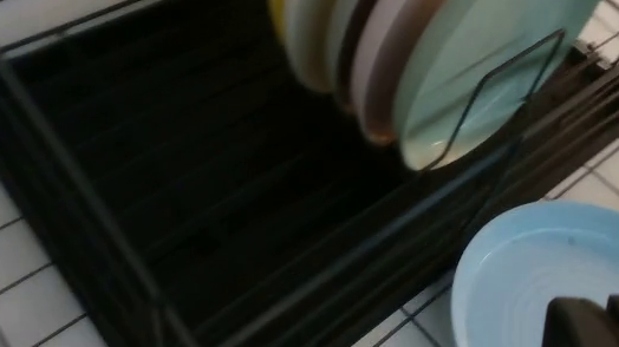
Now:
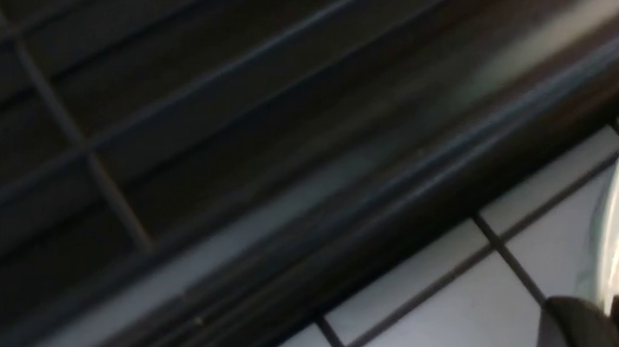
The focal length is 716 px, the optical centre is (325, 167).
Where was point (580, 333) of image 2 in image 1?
on the gripper
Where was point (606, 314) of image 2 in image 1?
on the gripper
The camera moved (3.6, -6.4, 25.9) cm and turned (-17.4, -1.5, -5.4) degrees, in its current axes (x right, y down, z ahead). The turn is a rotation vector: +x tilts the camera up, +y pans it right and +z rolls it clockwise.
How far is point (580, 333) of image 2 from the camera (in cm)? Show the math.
Match in image 1: it moves with the camera, so can't triangulate
Estimated depth ~ 10.0 cm
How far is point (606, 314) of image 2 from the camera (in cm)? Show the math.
Match in image 1: it moves with the camera, so can't triangulate
Estimated depth ~ 10.7 cm
